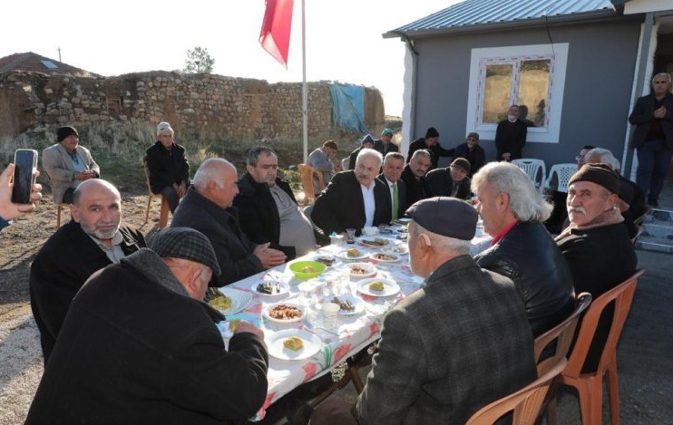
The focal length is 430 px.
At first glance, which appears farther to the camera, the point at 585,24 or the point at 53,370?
the point at 585,24

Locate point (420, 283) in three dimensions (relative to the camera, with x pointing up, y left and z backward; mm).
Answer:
(-461, -546, -2791)

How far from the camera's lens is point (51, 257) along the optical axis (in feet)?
7.65

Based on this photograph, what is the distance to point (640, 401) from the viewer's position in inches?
118

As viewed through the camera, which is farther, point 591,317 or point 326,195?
point 326,195

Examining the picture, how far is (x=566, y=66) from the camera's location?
25.3 ft

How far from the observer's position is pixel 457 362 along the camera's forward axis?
4.58 feet

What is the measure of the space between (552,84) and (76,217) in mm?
8040

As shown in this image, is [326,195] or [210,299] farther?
[326,195]

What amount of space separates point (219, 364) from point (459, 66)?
8636 mm

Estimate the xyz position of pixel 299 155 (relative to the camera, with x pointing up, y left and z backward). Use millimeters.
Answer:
(2251, 1450, -16790)

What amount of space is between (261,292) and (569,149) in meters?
7.39

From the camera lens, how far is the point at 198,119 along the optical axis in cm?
1603

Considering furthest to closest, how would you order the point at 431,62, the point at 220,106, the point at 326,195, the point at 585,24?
the point at 220,106
the point at 431,62
the point at 585,24
the point at 326,195

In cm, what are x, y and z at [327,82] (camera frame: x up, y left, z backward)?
(620, 42, -2040)

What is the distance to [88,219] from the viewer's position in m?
2.56

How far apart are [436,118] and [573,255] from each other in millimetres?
7026

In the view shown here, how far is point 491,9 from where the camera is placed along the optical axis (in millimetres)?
9100

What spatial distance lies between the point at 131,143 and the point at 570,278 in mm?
13527

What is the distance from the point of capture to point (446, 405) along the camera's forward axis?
145cm

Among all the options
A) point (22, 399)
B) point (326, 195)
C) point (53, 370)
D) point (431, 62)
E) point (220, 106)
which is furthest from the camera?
point (220, 106)

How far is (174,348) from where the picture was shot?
1279 mm

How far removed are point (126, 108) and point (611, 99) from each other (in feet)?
45.7
